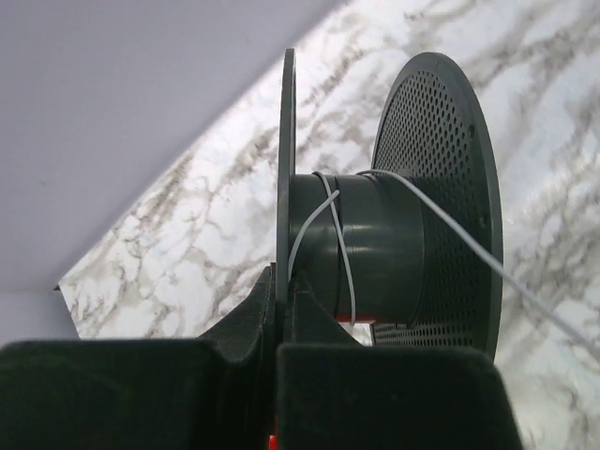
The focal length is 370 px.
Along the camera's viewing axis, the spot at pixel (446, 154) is 0.140 m out.
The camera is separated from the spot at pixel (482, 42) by 0.405 m.
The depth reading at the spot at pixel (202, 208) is 0.511 m.
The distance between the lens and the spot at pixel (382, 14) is 0.456 m.
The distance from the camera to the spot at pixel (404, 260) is 0.160 m.
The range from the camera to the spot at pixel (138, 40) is 0.381 m.
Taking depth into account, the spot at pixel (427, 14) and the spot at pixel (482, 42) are 0.076 m apart.
